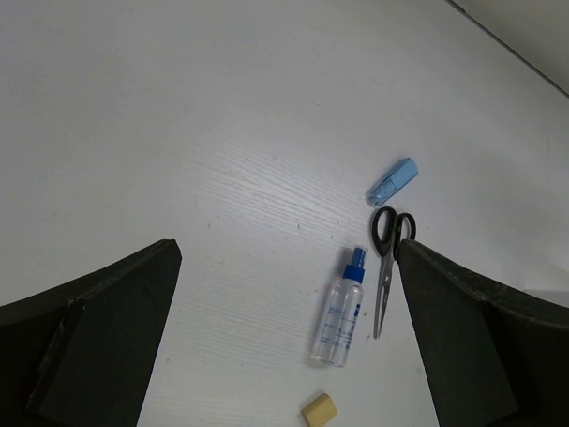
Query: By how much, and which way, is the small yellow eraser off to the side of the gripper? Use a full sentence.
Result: The lateral move that lines the hand up with the small yellow eraser is 24 millimeters right.
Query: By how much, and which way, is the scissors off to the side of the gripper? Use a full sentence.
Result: The lateral move that lines the hand up with the scissors is 108 millimeters right.
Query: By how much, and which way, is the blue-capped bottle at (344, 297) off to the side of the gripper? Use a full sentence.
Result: The lateral move that lines the hand up with the blue-capped bottle at (344, 297) is 51 millimeters right.
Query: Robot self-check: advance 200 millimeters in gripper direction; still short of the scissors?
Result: no
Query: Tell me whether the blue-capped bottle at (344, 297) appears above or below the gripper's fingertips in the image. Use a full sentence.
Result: The blue-capped bottle at (344, 297) appears below the gripper's fingertips in the image.
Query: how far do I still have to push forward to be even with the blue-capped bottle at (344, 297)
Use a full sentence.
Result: Measured along the approach axis, the fingertips are short of the blue-capped bottle at (344, 297) by 90 millimeters.
